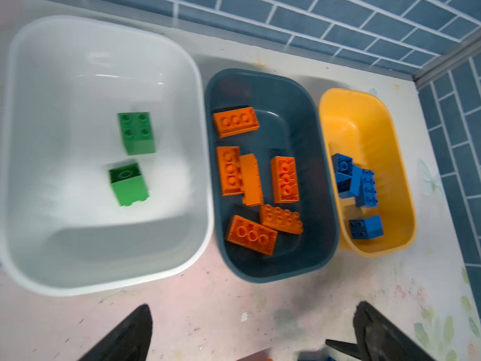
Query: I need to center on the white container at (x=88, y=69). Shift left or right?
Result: Left, as far as I can tell.
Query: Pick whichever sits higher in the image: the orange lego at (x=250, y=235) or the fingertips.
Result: The orange lego at (x=250, y=235) is higher in the image.
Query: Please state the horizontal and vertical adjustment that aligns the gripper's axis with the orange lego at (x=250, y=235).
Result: The gripper should go 1 mm to the right and 92 mm down.
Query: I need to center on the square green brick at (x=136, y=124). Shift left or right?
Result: Left, as far as I can tell.
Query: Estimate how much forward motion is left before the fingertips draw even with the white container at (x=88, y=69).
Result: About 224 mm, forward only.
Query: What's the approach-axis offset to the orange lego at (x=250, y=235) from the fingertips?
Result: Still 168 mm.
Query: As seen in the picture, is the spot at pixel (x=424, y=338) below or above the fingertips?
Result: The spot at pixel (x=424, y=338) appears below the fingertips in the picture.
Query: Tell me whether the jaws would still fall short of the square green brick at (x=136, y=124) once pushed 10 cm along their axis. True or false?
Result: true
